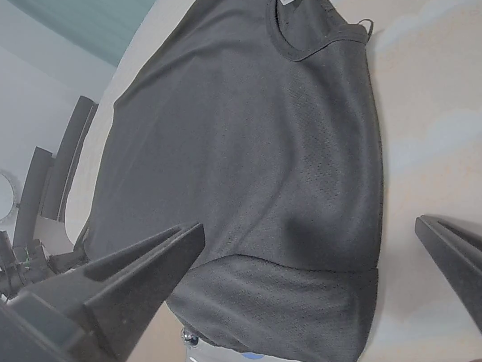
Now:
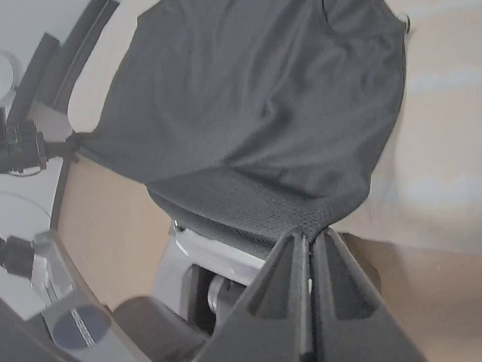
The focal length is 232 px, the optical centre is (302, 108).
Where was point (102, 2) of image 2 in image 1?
[87, 109]
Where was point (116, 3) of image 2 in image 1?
[97, 104]
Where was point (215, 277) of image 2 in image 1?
out of view
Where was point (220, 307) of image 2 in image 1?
out of view
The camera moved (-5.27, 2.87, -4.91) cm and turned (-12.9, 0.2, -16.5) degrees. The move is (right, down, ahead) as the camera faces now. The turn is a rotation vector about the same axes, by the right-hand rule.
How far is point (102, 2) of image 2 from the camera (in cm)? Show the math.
In image 1: (87, 109)
Lens distortion: too large to triangulate
Depth by eye: about 170.8 cm
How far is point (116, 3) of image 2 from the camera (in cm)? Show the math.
In image 1: (97, 104)
Lens distortion: too large to triangulate
Depth by eye: about 180.9 cm
